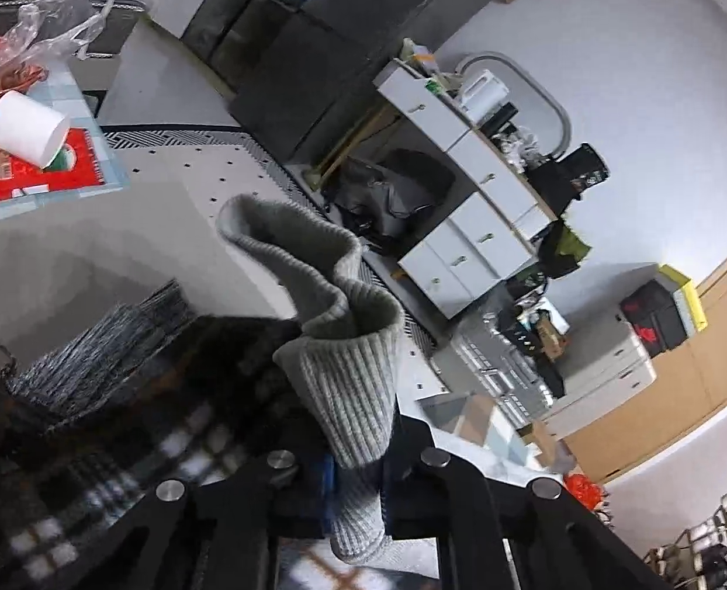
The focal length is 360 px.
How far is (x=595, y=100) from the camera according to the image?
4.069ft

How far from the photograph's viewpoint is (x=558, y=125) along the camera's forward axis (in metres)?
1.299

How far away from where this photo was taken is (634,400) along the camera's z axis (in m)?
1.567

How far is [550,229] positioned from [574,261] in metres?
0.168

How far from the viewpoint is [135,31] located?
1.398 m

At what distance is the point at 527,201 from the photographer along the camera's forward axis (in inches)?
46.58

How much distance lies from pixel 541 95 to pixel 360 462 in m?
1.711

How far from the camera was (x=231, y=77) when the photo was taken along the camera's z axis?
154.9cm

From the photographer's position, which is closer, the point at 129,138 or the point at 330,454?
the point at 330,454

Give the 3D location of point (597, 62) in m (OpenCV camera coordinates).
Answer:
(1.087, -1.089, 1.162)

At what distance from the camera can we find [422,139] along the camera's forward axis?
1.599 meters

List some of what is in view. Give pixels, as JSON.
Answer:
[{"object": "checked blanket", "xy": [81, 462]}, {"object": "desk", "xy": [117, 176]}, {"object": "white cup", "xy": [27, 128]}]

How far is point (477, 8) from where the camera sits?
1253 mm

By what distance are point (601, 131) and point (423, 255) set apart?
1050 millimetres

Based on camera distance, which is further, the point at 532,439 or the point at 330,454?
the point at 532,439

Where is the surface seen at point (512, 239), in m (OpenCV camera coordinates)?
(0.542, -0.203, 1.239)

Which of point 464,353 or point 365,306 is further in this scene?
point 464,353

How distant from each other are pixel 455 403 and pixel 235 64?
1852 millimetres
